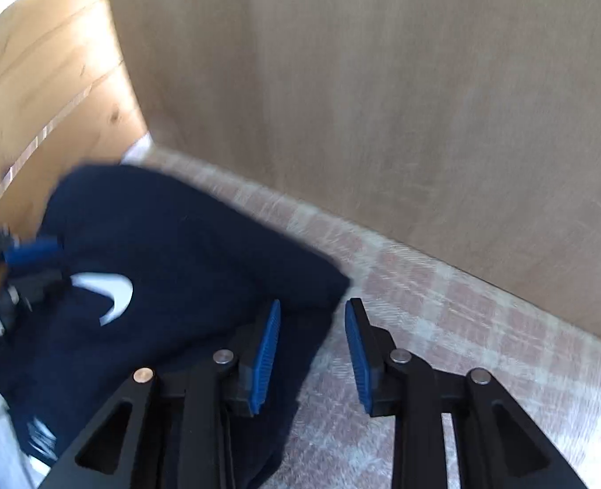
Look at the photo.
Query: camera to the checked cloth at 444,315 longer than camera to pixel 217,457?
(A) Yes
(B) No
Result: A
